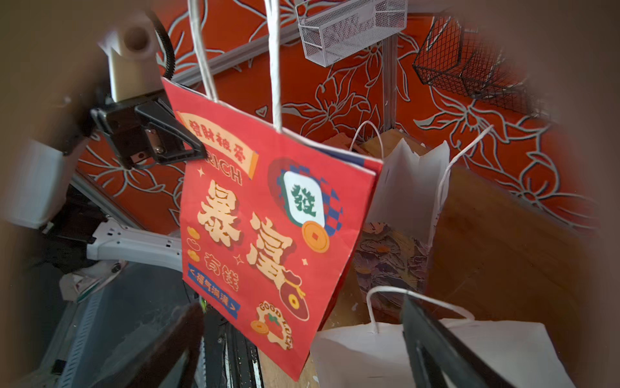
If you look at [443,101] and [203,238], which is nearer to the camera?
[203,238]

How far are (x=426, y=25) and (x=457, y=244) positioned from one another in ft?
1.85

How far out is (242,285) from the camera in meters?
0.29

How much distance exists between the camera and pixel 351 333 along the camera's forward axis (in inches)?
8.50

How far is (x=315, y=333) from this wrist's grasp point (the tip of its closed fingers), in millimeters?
167

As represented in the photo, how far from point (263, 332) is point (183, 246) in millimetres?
165

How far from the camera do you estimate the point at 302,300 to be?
247 mm

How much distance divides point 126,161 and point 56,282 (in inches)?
37.01

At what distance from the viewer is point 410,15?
25.37 inches

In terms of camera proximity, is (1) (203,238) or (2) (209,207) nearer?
(2) (209,207)

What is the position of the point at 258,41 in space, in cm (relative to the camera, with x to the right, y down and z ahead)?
(-12.5, -38.0, 60.0)

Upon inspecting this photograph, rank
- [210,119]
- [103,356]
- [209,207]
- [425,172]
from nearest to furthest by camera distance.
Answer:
[210,119] → [209,207] → [425,172] → [103,356]

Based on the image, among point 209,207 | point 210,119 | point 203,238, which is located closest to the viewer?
point 210,119

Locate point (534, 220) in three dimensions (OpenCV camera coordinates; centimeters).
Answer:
(54.3, 6.8, 50.8)

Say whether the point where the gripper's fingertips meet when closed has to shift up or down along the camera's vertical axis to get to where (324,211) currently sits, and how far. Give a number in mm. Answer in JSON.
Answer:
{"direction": "up", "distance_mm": 33}

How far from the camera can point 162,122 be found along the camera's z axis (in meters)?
0.23

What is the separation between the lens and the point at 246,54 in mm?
603

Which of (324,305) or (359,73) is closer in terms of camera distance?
(324,305)

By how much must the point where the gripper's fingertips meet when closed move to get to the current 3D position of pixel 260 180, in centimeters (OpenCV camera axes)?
(-4.4, -5.9, 12.4)

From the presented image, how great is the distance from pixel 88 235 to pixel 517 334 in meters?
0.60

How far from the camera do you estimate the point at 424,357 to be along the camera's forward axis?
82 mm

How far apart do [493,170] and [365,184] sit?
2.198 ft

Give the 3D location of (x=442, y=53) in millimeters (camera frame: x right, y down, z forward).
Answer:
(383, -346, 594)

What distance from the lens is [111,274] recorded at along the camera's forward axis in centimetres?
74.3

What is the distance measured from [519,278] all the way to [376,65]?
69.9 cm

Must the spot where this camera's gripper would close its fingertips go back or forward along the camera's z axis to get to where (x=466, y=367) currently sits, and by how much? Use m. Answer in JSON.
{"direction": "back", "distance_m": 0.034}

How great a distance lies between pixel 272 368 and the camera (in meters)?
0.45
